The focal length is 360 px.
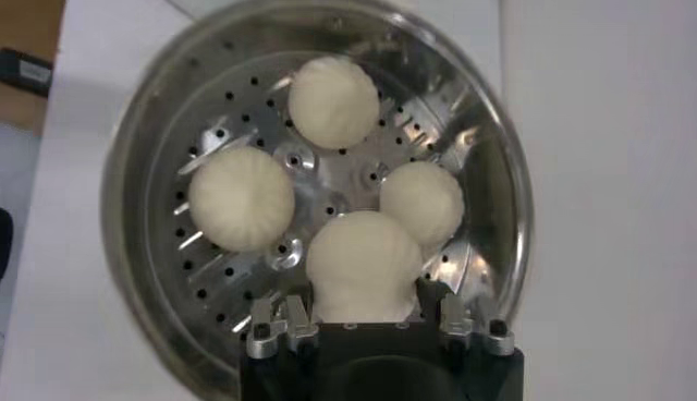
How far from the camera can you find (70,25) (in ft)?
1.319

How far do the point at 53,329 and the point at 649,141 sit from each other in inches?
31.70

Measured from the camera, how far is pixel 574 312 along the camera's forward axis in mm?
487

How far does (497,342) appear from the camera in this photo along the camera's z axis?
15.1 cm

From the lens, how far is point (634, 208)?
0.530 meters

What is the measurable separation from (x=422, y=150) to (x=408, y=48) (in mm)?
89

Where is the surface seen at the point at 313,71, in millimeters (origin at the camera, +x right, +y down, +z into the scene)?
(-29, -104, 275)

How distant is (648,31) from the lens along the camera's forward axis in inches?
20.75

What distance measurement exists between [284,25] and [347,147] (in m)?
0.106

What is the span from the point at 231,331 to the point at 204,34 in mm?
204

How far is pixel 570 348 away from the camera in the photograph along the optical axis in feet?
1.554

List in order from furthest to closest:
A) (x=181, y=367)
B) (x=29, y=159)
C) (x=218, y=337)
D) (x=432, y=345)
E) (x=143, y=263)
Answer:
(x=29, y=159) > (x=218, y=337) > (x=143, y=263) > (x=181, y=367) > (x=432, y=345)

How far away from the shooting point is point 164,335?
0.206 metres

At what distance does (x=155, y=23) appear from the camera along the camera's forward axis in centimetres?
42.9

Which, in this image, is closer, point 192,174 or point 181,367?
point 181,367

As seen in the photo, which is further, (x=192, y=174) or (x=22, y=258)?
(x=22, y=258)

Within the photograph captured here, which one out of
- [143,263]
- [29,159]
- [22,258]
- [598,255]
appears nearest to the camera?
[143,263]

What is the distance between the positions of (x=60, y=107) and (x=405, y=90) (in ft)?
1.222

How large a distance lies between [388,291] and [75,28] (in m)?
0.458

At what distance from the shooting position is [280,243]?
0.943 feet

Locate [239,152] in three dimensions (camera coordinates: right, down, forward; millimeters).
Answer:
(-78, -38, 250)

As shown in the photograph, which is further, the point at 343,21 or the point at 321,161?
the point at 321,161

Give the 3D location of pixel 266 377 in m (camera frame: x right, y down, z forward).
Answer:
(-0.033, 0.065, 0.137)
